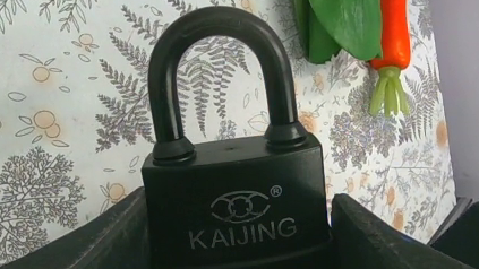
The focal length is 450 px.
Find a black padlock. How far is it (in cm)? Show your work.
Location: (241, 242)
Endpoints: (142, 170), (320, 146)
Apparent size = sqrt((320 - 142)**2 + (170 - 146)**2) = 180 px
Actual size ~ 5.0 cm
Depth = focal length * actual size / apparent size = 450 * 5.0 / 180 = 12.5 cm
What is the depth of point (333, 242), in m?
0.133
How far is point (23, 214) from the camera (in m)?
0.230
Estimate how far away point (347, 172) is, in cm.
45.6
